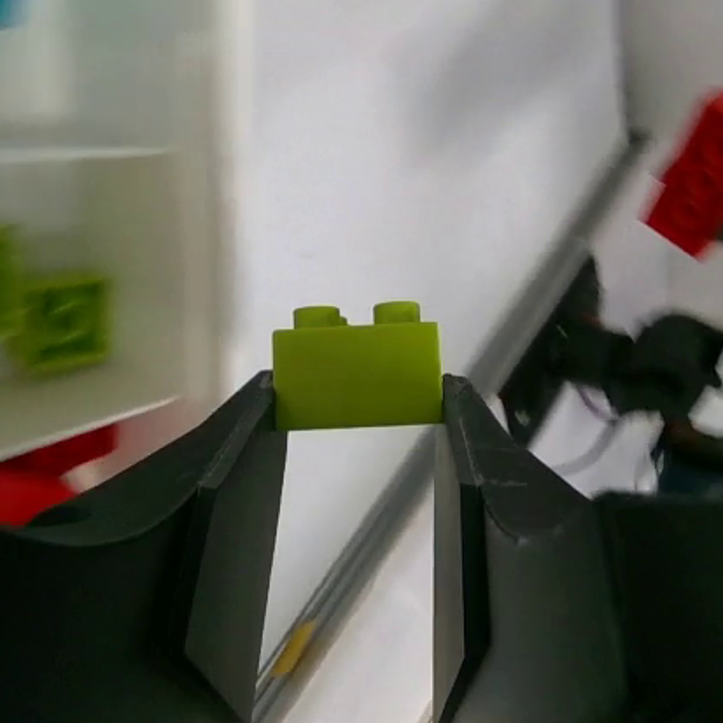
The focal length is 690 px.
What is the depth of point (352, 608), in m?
0.478
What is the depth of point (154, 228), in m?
0.236
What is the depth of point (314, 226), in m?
0.377
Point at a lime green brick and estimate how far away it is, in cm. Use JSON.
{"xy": [342, 377], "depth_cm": 12.9}
